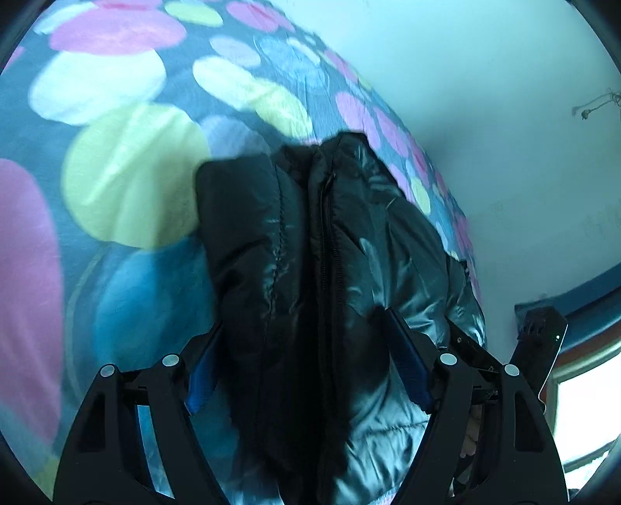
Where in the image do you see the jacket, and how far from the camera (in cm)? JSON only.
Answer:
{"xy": [342, 249], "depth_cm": 10.4}

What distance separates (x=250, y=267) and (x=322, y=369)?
4.9 centimetres

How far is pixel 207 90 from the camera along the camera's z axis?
6.29 inches

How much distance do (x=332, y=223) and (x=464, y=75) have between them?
0.861 m

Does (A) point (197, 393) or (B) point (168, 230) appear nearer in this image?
(A) point (197, 393)

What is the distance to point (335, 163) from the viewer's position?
0.146 m

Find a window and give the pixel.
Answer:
[582,412]

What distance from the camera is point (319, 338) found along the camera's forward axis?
9.2 centimetres

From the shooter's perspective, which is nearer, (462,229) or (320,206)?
(320,206)

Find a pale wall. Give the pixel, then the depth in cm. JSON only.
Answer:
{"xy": [485, 117], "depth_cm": 62.1}

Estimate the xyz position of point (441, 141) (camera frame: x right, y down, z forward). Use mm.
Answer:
(513, -426, 766)

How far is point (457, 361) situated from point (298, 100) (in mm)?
322

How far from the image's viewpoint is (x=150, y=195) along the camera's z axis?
4.14 inches

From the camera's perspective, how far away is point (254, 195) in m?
0.097

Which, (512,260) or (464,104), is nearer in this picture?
(464,104)

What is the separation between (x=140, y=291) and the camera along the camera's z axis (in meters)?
0.087

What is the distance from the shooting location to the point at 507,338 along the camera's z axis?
72.3 cm

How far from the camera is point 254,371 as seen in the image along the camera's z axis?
0.082 meters

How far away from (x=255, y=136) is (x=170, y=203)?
4.21 inches

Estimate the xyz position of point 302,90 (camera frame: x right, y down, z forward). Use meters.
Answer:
(-0.012, -0.229, 0.290)
